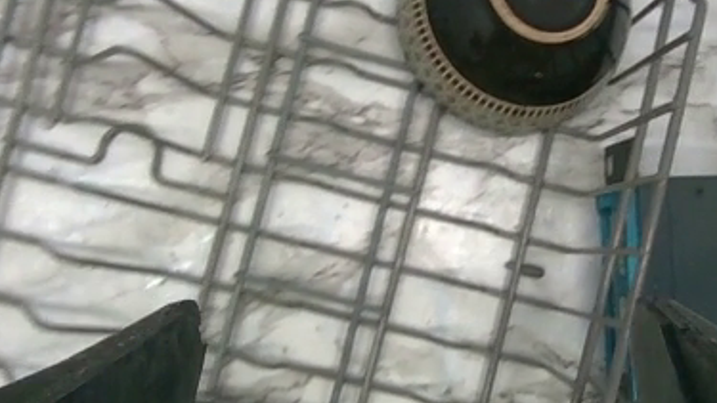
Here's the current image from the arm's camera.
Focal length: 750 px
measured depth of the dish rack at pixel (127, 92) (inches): 13.9
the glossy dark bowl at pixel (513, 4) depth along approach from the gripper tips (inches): 7.3
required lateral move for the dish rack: left
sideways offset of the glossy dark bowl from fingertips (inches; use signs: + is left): -1.3
